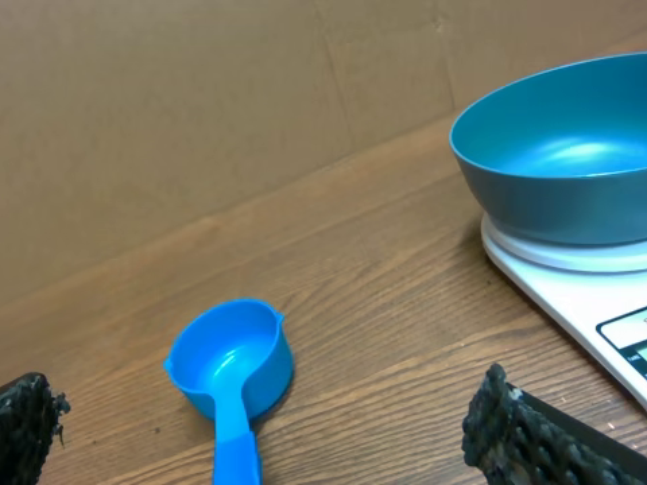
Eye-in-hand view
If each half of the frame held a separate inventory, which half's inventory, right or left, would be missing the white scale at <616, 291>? left
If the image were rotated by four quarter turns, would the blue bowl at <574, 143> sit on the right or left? right
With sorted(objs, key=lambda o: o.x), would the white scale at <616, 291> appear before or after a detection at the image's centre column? after
